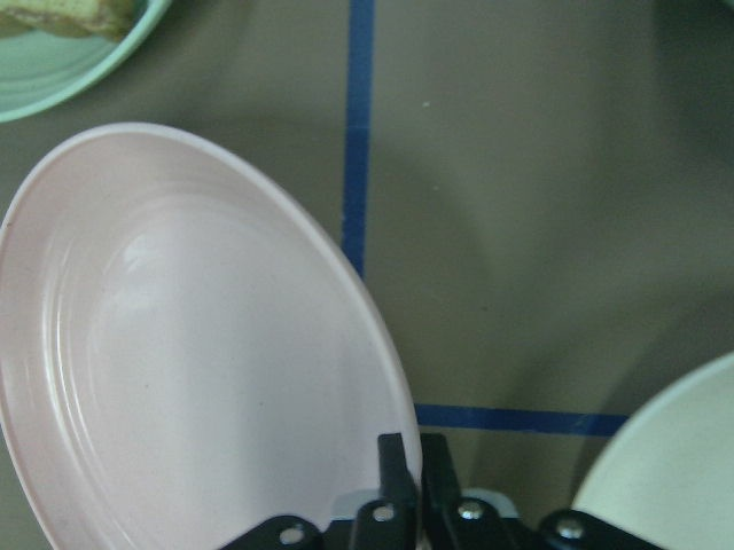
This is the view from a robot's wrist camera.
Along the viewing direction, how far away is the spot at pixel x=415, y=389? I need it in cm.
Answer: 22.7 centimetres.
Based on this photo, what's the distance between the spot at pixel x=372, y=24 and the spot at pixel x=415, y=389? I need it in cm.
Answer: It comes to 14.5 centimetres.
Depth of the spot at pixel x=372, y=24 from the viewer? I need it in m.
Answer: It's about 0.198 metres away.
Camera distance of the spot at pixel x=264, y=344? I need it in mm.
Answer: Depth: 194 millimetres.
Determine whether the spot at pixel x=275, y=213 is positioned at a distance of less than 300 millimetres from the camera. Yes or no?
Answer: Yes.
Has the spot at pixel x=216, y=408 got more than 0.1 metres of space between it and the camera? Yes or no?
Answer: Yes.
